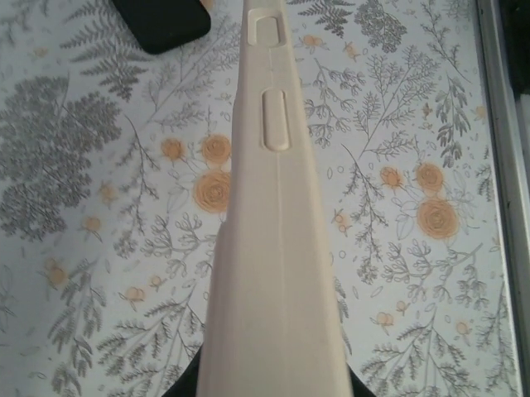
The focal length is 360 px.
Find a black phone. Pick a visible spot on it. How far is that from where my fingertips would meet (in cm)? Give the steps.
Where the fingertips would meet: pixel (267, 327), depth ~ 9.5 cm
Black phone: pixel (167, 22), depth ~ 35.1 cm
Forward = object depth - fingertip depth = 35.1 - 9.5 = 25.6 cm
Right of the fingertips ~ -9.3 cm
Down from the fingertips ~ -20.7 cm
Straight-line distance = sqrt(forward**2 + right**2 + down**2) = sqrt(25.6**2 + (-9.3)**2 + (-20.7)**2) = 34.2 cm
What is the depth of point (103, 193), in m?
0.302
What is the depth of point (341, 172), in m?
0.332
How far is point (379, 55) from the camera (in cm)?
38.0
